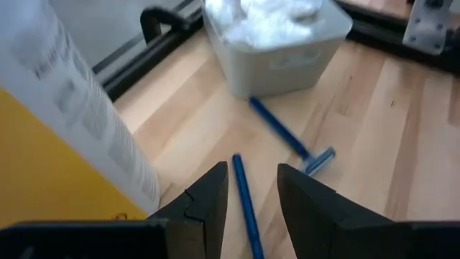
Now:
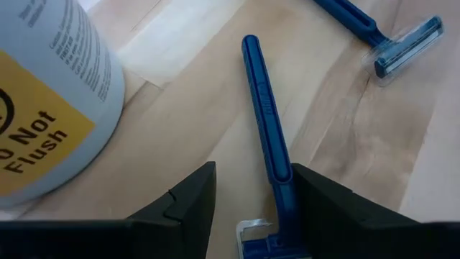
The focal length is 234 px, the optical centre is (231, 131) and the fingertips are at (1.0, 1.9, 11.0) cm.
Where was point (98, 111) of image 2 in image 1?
[149, 206]
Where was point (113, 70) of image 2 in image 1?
[153, 178]
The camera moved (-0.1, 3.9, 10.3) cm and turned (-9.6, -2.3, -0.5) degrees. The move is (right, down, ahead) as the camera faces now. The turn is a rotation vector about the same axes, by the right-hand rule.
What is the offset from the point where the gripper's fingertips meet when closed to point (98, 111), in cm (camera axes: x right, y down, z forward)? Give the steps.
Same point in image 1: (149, 206)
Lens distortion: small
With the camera's turn undone = (149, 206) rotated by (9.6, 2.3, 0.5) degrees = (162, 163)
Parallax in x = 162 - 98 = 64 px
Pixels from centre = 162 - 231 = -69 px
Depth = (focal length * move right - pixels from centre * move ahead) / parallax = (234 * (-0.1) - (-69) * 10.3) / 64 = (-23.4 - (-710.7)) / 64 = 687.3 / 64 = 10.7 cm
Right of the camera ~ -6.2 cm
Down from the camera ~ -0.9 cm
From the fingertips = (right, down, depth) - fingertips = (-6.2, -0.9, 10.7) - (1.0, 1.9, 11.0) = (-7.2, -2.8, -0.3) cm
Between the fingers? no
